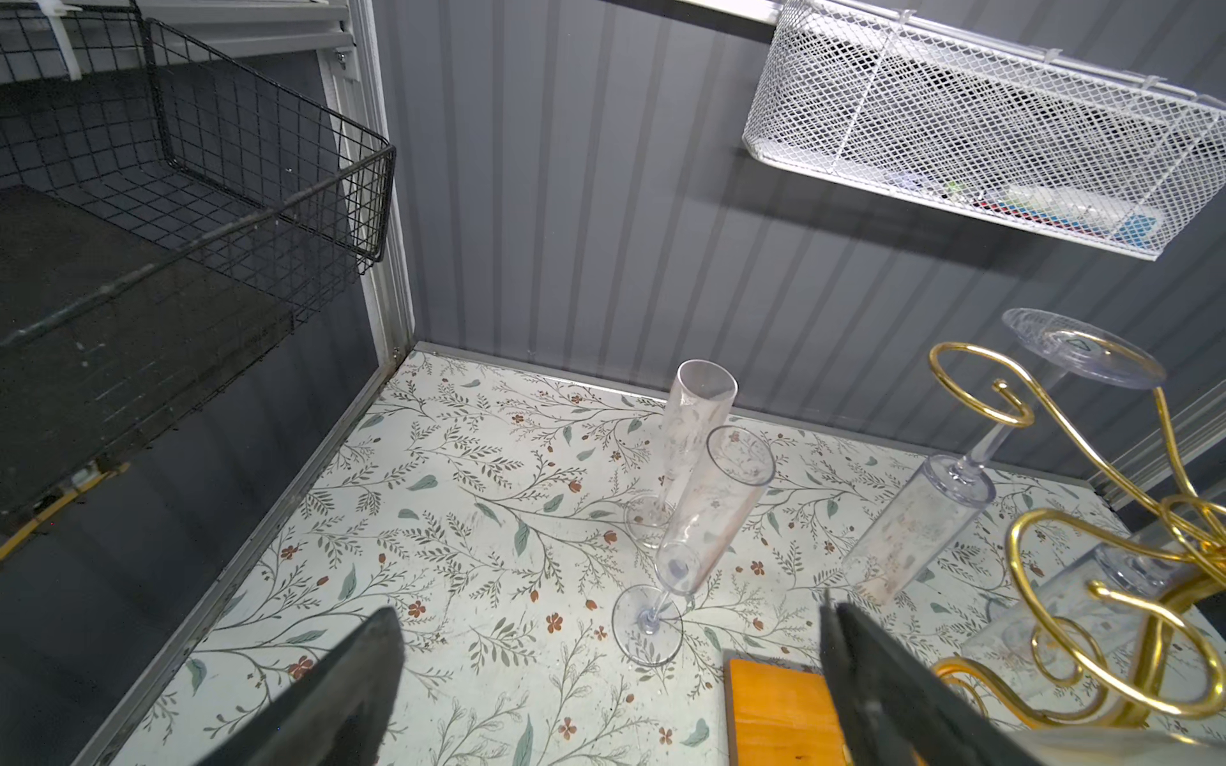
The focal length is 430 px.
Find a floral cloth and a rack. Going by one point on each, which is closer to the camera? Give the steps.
Floral cloth: at (457, 519), depth ≈ 46.9 cm
Rack: at (904, 107), depth ≈ 36.1 cm
Comparison: 36.1 < 46.9
Closer: rack
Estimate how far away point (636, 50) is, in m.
0.445
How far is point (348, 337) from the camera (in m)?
0.578
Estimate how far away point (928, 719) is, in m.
0.063
